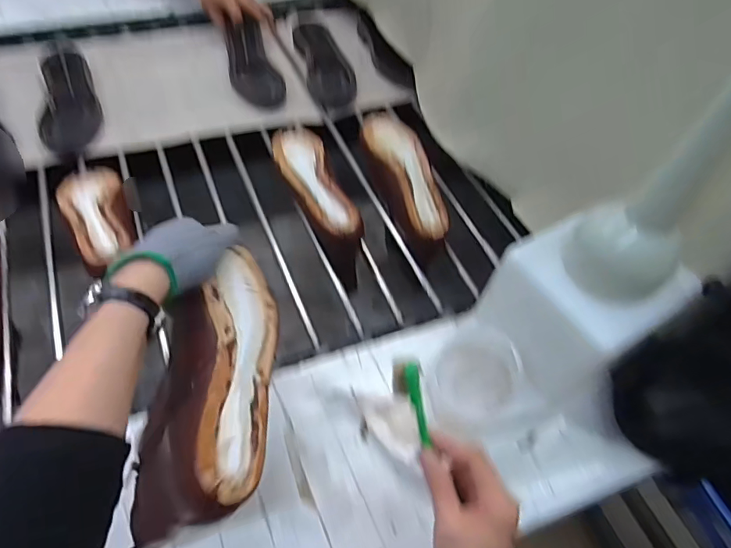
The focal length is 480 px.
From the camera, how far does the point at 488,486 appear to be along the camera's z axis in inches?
14.60

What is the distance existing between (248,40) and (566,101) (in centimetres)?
66.4

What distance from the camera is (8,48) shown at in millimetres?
925

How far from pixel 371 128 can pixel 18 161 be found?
55.8 cm

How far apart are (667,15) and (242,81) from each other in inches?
27.06

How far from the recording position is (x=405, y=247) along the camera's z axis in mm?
716

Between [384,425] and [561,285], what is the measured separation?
22.4cm

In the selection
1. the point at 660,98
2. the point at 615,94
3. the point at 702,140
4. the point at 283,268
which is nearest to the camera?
the point at 702,140

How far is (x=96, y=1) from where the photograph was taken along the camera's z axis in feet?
3.294

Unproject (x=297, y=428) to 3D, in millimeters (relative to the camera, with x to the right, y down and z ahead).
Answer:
(-71, 164, 508)

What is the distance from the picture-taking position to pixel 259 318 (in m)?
0.427

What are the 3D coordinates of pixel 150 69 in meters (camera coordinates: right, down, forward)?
(-0.416, -0.395, 0.927)

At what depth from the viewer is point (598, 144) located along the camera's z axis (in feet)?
1.675

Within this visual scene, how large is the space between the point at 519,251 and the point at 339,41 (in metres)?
0.764

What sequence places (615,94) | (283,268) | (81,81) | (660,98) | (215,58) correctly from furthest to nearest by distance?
(215,58) > (81,81) > (283,268) > (615,94) > (660,98)

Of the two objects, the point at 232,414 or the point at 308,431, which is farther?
the point at 308,431

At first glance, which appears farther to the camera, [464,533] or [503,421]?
[503,421]

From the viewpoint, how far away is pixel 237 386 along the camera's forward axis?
0.379 metres

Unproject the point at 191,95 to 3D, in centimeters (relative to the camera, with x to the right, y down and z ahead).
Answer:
(-31.9, -32.7, 88.2)

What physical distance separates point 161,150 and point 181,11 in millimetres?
413

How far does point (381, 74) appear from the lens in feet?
3.166

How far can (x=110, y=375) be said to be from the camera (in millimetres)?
292

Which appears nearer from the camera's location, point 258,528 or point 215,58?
point 258,528
